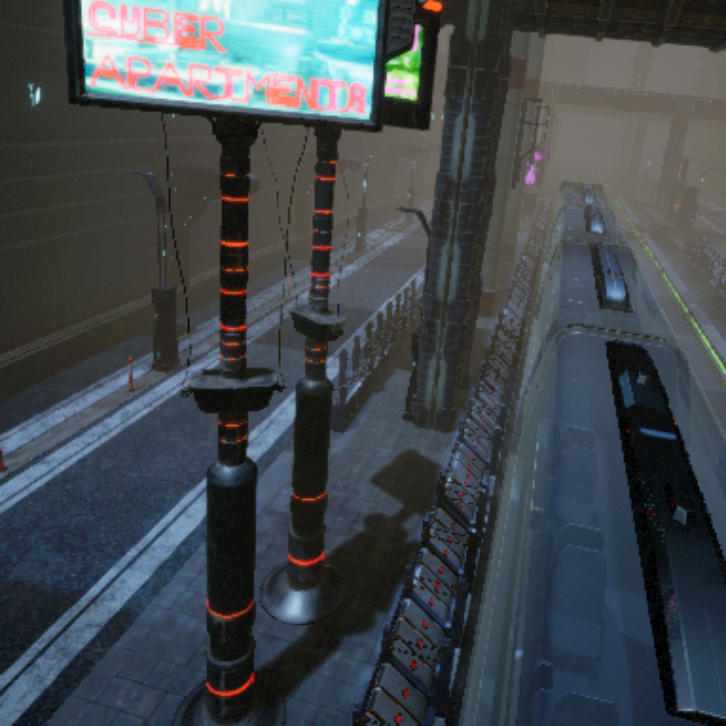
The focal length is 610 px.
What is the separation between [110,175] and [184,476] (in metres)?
12.4

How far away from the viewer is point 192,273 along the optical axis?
27.9 m

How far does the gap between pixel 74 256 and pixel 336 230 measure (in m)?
20.3

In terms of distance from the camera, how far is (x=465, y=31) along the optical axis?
486 inches

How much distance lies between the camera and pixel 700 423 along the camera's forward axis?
19.6m

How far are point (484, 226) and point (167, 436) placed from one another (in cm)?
972

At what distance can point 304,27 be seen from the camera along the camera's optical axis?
5069mm

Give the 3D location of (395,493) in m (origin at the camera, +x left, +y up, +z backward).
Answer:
(-0.79, -2.77, -13.71)

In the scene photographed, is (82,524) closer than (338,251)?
Yes

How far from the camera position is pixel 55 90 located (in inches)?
735

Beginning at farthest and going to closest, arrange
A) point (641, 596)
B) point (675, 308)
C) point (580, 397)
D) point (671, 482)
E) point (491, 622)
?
point (675, 308) → point (580, 397) → point (491, 622) → point (641, 596) → point (671, 482)

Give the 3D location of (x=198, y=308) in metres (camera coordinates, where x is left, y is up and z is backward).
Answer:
(6.10, 2.24, -23.84)

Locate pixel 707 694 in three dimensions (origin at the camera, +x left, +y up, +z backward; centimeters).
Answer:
(-205, -194, -361)

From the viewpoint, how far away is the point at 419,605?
32.8 feet

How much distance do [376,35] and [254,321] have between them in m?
18.2

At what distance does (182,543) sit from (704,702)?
10.1 meters

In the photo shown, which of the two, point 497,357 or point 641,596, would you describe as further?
point 497,357

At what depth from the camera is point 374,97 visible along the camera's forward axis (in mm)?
5395

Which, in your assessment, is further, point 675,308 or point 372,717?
point 675,308

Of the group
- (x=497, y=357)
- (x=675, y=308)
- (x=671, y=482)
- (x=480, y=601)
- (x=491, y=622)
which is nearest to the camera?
(x=671, y=482)

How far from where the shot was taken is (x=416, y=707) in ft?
28.7

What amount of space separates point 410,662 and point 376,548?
3.05 meters

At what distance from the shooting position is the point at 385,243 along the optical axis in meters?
36.4
